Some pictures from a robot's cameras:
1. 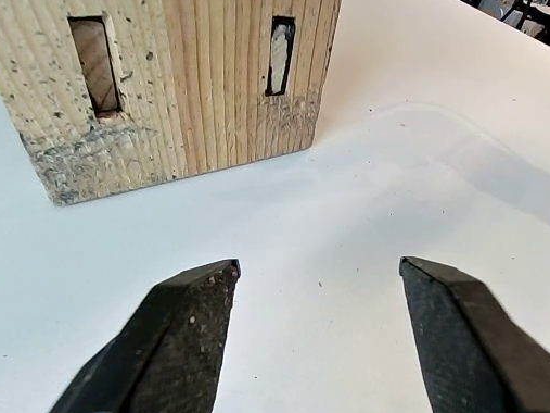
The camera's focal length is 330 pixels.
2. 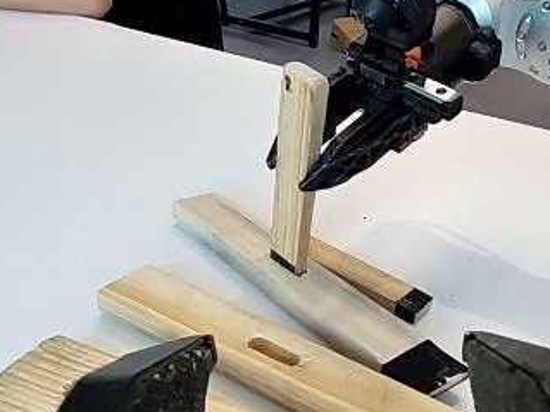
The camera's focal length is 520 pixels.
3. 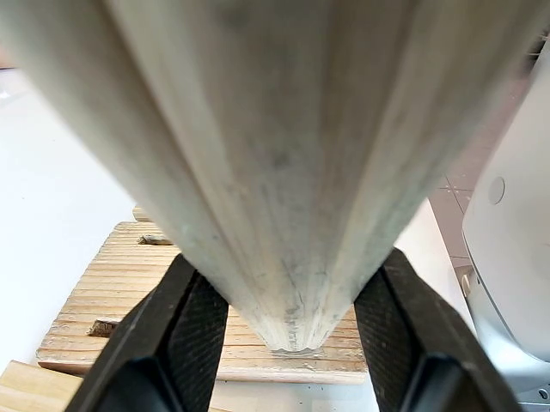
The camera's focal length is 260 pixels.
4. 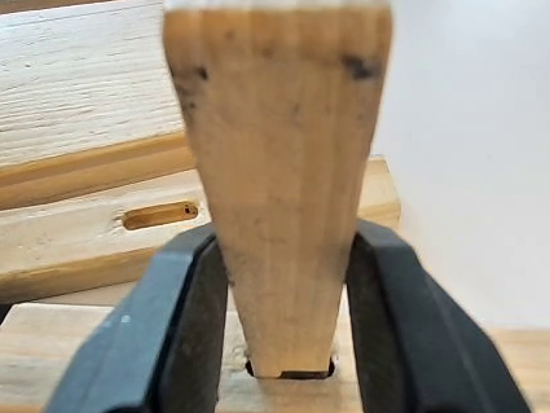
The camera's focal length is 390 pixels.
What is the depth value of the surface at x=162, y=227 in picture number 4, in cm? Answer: 13.5
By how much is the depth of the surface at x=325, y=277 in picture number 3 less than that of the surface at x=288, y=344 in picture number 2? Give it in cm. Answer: 20.1
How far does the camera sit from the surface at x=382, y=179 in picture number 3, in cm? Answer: 4.8
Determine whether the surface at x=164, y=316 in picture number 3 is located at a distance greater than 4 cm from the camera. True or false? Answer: True
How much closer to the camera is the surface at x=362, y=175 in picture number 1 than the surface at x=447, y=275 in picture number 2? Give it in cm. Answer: 10.2
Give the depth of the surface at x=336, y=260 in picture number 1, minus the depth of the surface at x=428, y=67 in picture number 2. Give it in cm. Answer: -13.0
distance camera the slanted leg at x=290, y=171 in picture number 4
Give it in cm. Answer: 6.3
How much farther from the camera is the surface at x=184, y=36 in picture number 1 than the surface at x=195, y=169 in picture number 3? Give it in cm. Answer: 13.3
